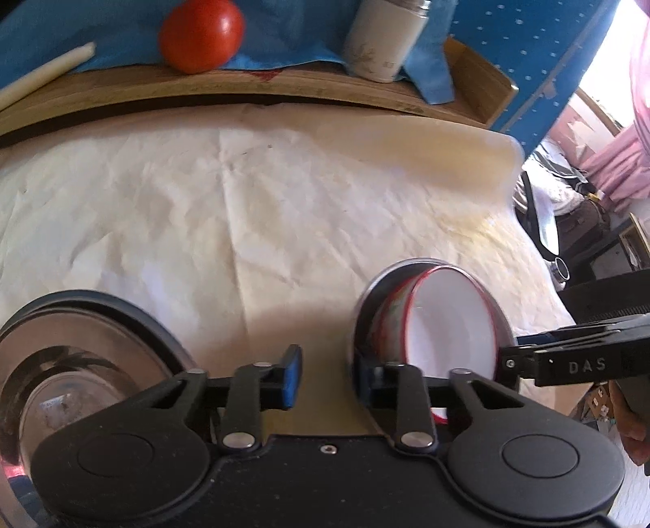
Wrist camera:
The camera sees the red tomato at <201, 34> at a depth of 15 cm.
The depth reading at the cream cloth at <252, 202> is 23 cm.
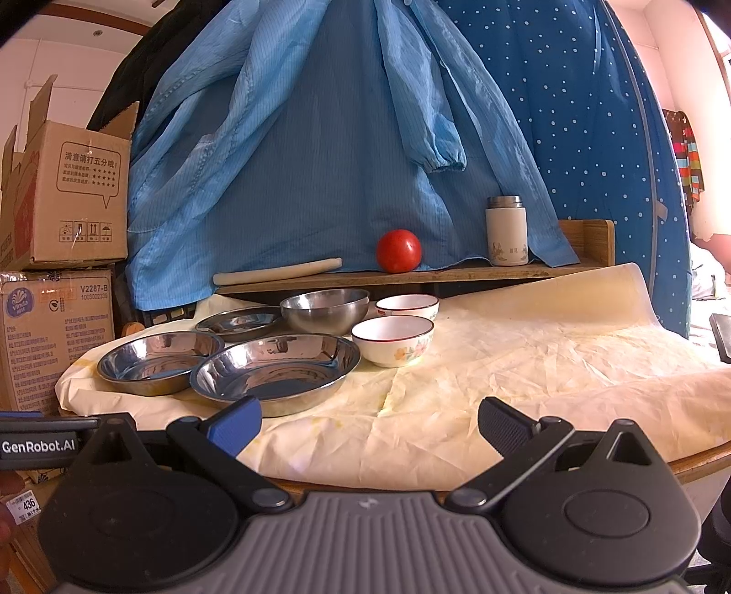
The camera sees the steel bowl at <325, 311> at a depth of 42 cm.
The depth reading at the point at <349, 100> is 51 cm.
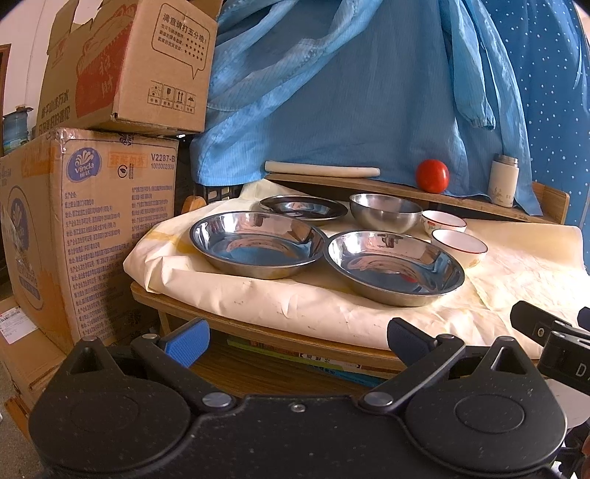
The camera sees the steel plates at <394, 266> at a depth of 32 cm.
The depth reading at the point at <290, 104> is 49 cm.
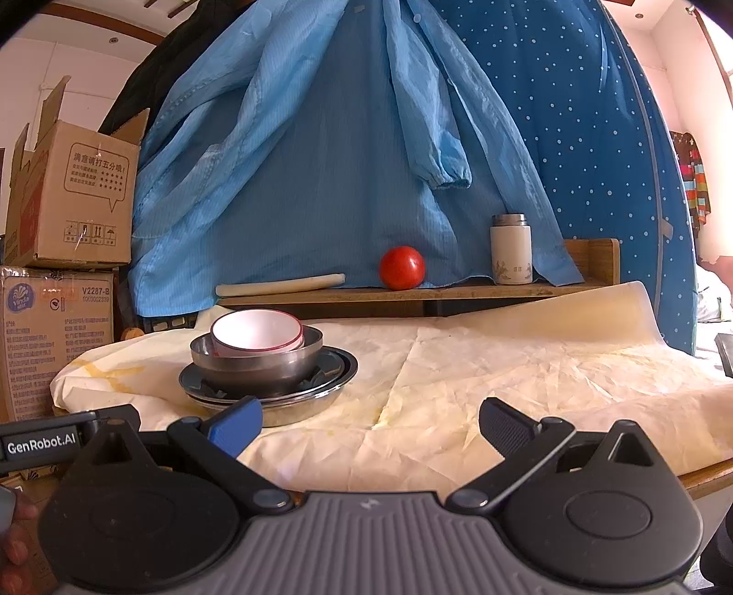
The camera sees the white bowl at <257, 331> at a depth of 30 cm.
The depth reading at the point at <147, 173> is 41 cm.
